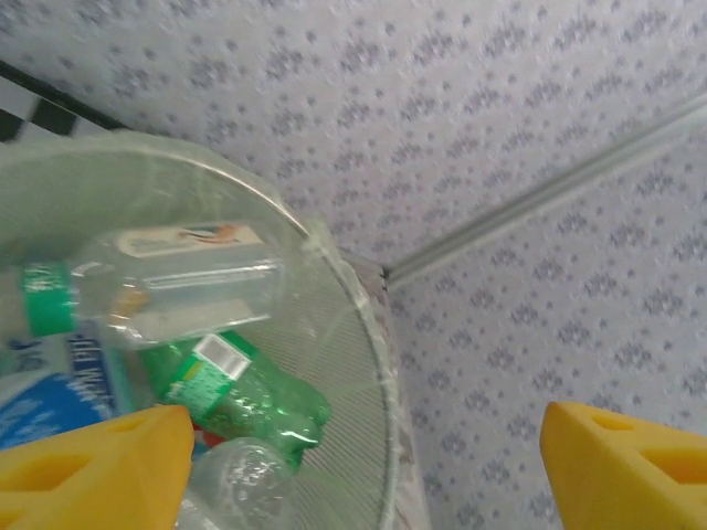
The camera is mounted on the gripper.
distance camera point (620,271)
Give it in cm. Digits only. 65.9
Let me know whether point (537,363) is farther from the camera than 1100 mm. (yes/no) no
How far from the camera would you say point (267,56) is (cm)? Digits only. 48.4
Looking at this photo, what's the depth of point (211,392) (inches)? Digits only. 10.2
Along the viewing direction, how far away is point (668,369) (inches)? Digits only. 23.0
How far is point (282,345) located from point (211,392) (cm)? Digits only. 8.6
